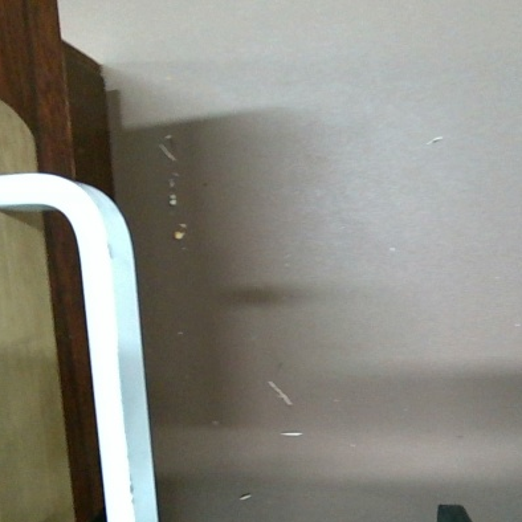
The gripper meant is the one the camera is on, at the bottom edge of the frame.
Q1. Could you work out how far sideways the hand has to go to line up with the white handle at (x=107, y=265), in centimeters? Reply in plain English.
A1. Seen from the wrist camera, the white handle at (x=107, y=265) is offset from the fingertips by 4.0 cm left.

